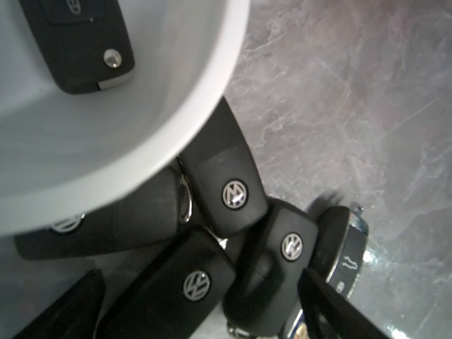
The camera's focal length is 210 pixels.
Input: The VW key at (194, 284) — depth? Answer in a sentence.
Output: Looking through the camera, the VW key at (194, 284) is about 9.0 cm away.
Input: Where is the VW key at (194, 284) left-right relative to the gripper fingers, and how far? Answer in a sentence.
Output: Seen from the wrist camera, the VW key at (194, 284) is offset from the fingertips by 0.5 cm to the left.
